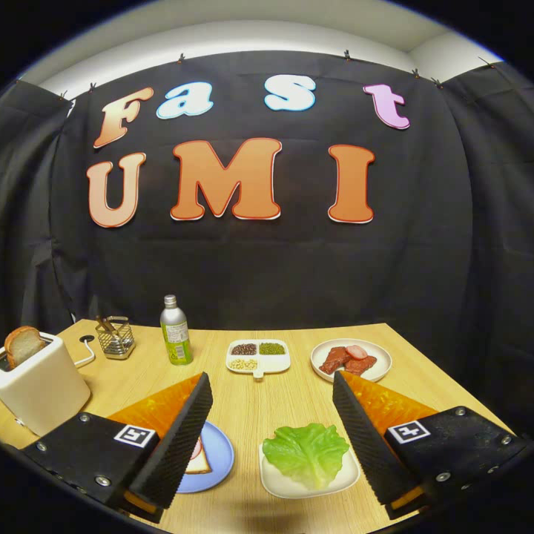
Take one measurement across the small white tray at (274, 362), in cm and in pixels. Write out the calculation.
Real size ≈ 15.8 cm
Edge pixels: (225, 359), (290, 359)
Size in the image = 290 - 225 = 65 px
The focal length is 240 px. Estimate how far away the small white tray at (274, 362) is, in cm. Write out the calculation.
Depth = focal length · real size / size in the image = 240 · 15.8 / 65 = 58.3 cm
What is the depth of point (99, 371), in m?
0.44
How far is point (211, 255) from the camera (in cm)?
77.3
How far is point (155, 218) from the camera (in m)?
0.74
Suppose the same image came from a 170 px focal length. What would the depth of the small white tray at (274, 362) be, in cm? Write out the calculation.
Depth = focal length · real size / size in the image = 170 · 15.8 / 65 = 41.3 cm
